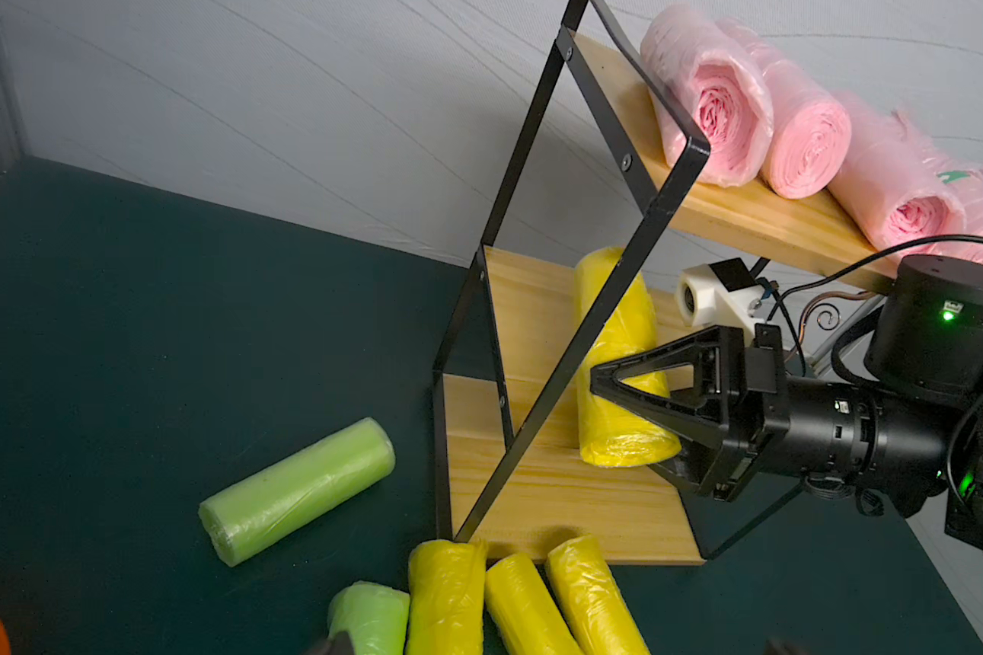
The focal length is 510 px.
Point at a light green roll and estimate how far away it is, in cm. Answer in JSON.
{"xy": [271, 503], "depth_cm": 37.1}
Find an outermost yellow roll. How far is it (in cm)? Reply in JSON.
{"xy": [585, 586], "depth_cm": 42.3}
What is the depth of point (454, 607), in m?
0.37
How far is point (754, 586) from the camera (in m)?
0.56
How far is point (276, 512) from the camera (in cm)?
37.1
